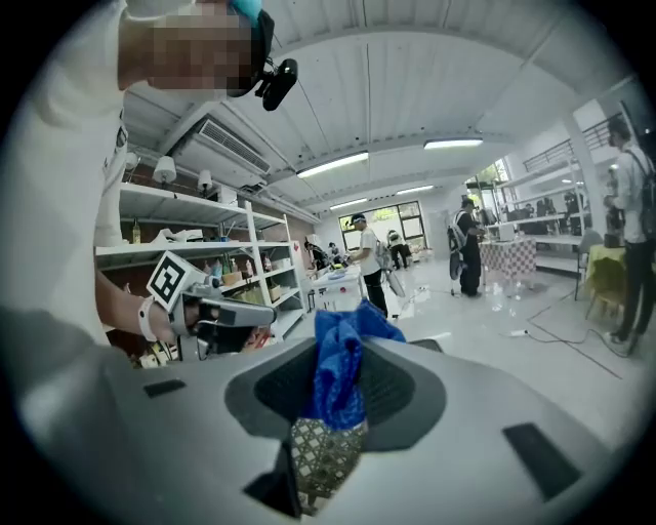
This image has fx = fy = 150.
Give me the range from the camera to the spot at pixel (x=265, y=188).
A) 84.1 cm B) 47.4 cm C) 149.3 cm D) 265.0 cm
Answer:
D
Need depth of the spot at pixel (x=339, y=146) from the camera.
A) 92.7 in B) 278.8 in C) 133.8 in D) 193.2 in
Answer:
A
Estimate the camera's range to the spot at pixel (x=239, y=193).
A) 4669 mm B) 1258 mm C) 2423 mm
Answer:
C
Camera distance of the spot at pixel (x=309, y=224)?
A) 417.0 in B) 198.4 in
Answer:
B
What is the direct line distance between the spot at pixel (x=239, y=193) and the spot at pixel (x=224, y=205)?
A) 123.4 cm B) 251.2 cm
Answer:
A
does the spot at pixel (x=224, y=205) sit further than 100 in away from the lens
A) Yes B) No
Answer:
B
